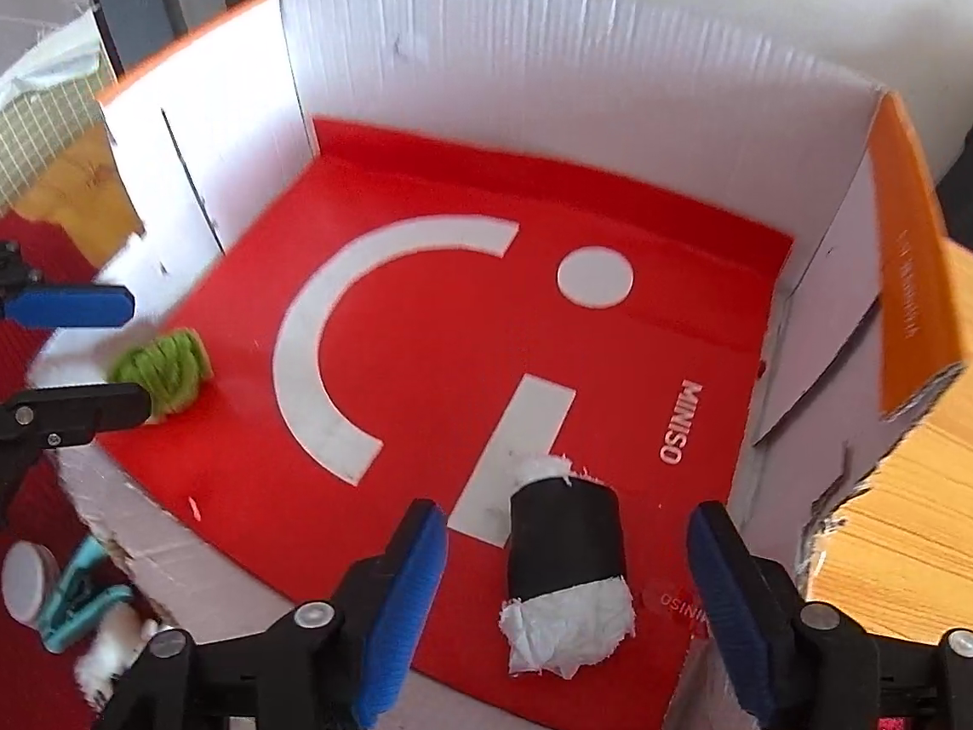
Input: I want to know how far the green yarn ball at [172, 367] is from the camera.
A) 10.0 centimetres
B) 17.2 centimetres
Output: B
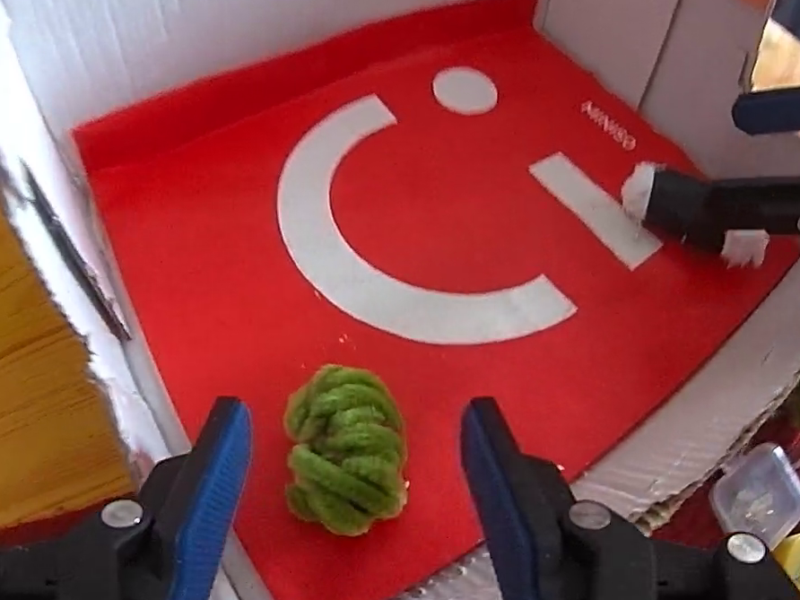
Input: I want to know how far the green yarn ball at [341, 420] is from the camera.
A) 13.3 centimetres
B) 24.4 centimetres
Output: A
